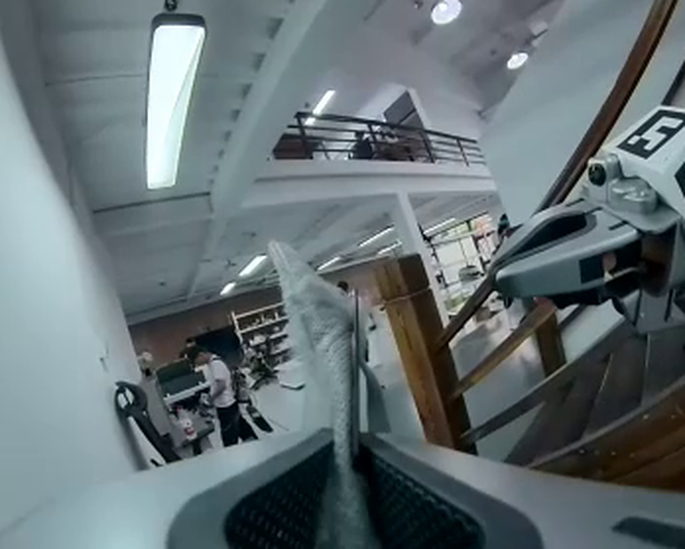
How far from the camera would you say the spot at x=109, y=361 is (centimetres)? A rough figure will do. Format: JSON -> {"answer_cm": 143}
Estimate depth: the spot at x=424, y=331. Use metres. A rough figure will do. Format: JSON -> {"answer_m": 1.10}
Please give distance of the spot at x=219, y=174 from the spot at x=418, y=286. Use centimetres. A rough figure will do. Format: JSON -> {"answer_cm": 202}
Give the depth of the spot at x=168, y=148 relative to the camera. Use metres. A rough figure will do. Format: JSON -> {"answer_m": 1.34}
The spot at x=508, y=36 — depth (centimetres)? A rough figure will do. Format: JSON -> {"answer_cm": 473}
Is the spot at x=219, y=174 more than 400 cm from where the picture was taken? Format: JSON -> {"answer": false}
